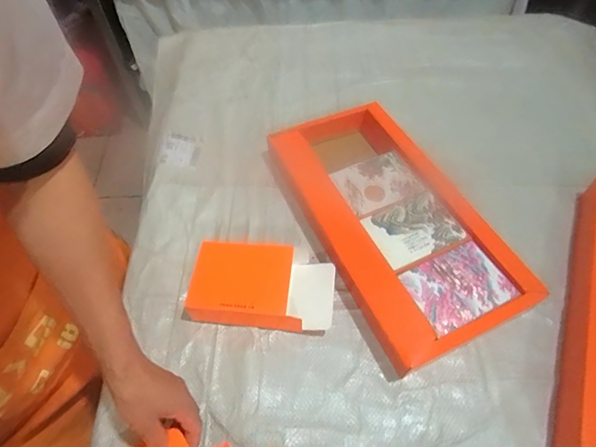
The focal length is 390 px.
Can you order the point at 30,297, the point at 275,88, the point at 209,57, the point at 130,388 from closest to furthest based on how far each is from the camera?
the point at 130,388
the point at 30,297
the point at 275,88
the point at 209,57

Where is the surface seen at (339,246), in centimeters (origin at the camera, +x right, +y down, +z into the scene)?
(5.7, 3.1, 53.6)

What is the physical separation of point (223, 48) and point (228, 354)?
72.1 centimetres

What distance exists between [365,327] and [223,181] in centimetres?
34.5

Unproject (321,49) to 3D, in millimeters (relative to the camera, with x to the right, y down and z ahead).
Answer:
(54, -406, 900)

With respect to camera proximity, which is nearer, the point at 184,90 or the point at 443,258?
the point at 443,258

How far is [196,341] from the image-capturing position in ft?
1.677

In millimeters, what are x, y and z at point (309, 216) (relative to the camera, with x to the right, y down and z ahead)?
(19, -11, 599)

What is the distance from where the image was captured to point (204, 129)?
75.7cm

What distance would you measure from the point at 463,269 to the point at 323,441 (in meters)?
0.280

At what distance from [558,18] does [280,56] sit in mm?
745

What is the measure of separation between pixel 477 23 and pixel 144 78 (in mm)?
1175

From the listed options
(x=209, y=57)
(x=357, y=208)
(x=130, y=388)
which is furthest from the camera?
(x=209, y=57)

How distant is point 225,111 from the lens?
78.8 centimetres

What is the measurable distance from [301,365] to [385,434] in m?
0.124

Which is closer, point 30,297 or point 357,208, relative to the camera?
point 30,297

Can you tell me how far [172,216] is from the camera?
622 mm

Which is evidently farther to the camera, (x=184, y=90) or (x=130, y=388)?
(x=184, y=90)

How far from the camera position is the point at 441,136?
752 millimetres

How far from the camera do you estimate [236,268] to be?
51.3 cm

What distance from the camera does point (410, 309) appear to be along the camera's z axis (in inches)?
18.79

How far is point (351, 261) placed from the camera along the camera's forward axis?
20.48 inches

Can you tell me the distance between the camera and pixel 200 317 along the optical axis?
52.0 centimetres
